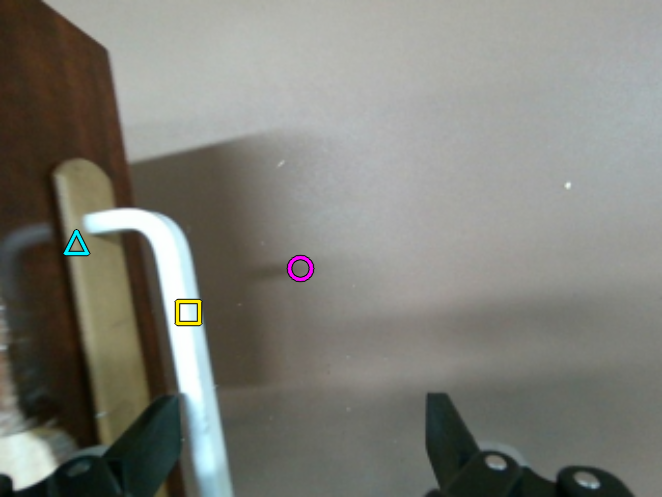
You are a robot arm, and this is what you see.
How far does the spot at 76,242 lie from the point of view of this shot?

15.1 cm.

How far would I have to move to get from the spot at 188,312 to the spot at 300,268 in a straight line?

14.5 cm.

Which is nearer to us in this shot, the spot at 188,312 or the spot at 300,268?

The spot at 188,312.

